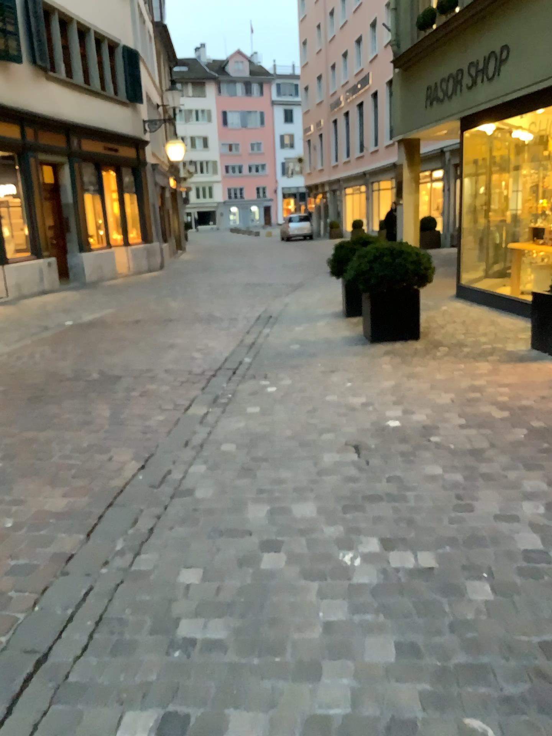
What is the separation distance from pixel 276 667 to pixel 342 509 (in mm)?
1013

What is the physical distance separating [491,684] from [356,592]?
55cm

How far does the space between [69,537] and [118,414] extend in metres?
1.66

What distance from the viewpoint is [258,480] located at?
10.1 ft

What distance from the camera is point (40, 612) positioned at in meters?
2.11

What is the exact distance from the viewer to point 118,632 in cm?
199

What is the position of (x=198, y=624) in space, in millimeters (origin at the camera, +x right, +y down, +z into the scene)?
(-249, 862, 2004)

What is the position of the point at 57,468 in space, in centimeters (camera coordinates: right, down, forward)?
(-118, 59, 333)

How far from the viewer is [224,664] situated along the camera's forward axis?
1.82m

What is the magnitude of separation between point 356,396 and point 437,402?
56 centimetres

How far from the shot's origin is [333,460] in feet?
10.8

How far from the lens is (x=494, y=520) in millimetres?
2525

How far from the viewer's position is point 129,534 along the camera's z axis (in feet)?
8.55

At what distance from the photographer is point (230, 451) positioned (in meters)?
3.50

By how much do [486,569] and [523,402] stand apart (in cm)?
198

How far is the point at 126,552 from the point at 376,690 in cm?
119

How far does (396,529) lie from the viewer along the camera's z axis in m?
2.52

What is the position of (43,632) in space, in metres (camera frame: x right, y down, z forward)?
(-0.76, 0.90, 2.02)
